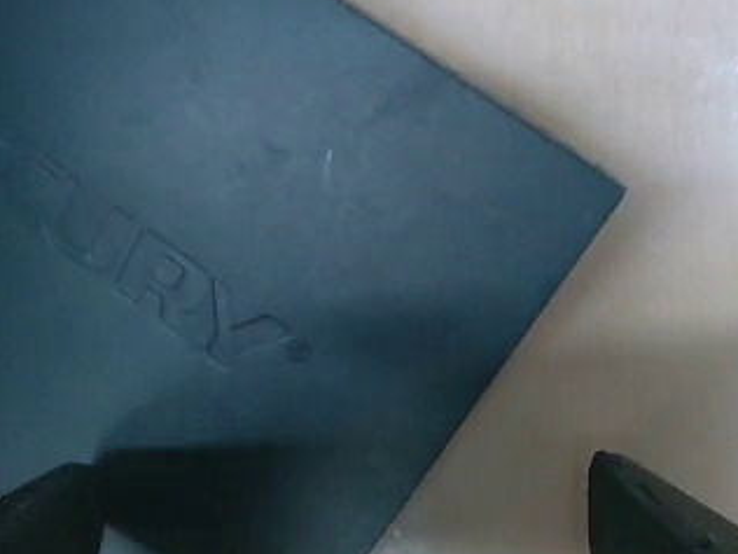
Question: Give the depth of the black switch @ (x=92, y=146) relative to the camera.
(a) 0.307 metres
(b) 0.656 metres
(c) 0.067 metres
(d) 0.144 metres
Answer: (d)

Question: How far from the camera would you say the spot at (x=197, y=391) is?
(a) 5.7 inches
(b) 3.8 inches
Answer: (a)

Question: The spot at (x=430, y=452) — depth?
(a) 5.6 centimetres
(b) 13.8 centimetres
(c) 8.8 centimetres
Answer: (b)

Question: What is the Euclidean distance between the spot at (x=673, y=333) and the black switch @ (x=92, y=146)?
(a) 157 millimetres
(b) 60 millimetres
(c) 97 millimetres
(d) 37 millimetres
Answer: (c)

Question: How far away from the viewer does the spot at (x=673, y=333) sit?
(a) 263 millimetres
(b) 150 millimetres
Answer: (b)

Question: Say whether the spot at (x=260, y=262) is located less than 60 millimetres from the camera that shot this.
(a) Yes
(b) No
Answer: (b)

